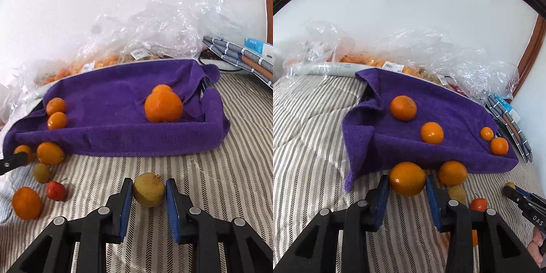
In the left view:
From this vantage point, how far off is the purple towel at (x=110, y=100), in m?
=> about 0.250 m
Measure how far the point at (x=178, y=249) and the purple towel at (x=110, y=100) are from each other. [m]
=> about 0.233 m
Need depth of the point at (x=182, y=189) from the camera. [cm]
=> about 12.2 cm
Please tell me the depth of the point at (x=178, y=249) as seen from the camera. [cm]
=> about 8.5 cm
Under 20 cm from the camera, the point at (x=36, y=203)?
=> yes
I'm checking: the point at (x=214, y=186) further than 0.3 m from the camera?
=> no
